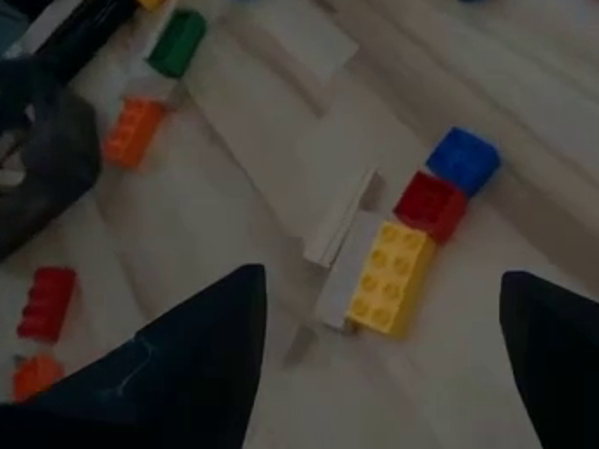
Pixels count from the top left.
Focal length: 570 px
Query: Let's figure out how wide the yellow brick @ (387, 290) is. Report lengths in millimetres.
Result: Roughly 36 mm.
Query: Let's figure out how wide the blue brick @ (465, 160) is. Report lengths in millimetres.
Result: Roughly 36 mm.
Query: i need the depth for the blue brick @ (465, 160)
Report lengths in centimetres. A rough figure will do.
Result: I'd say 35 cm.
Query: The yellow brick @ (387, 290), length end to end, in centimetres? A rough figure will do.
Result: About 6 cm, I think.
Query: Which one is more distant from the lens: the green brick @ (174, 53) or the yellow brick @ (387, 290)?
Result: The farther one is the green brick.
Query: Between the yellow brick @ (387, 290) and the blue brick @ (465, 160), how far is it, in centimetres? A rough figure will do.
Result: It's about 9 cm.
